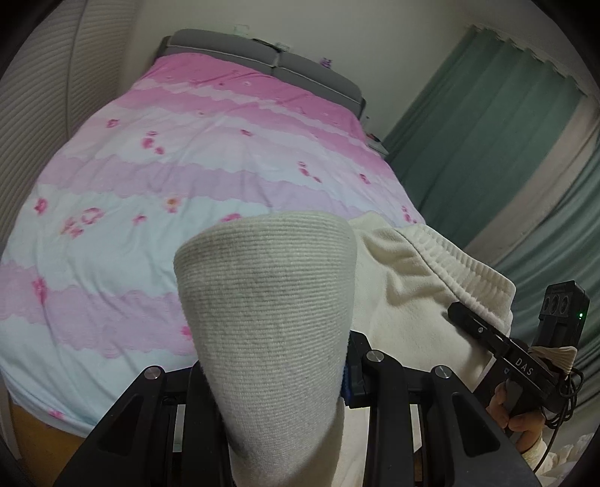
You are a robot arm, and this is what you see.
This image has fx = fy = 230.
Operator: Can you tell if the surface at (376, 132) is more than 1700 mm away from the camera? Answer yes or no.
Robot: Yes
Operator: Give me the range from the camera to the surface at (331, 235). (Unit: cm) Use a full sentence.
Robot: The camera is separated from the surface at (331, 235) by 6.5 cm.
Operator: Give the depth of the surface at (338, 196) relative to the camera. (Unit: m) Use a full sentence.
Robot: The distance from the camera to the surface at (338, 196) is 0.801 m.
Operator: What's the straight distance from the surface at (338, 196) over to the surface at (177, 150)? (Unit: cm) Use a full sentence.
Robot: The distance separating the surface at (338, 196) and the surface at (177, 150) is roughly 56.3 cm.
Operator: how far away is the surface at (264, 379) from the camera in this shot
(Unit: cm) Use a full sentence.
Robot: Relative to the camera, the surface at (264, 379) sits at a depth of 5.1 cm.
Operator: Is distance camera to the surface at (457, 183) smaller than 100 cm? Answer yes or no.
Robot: No
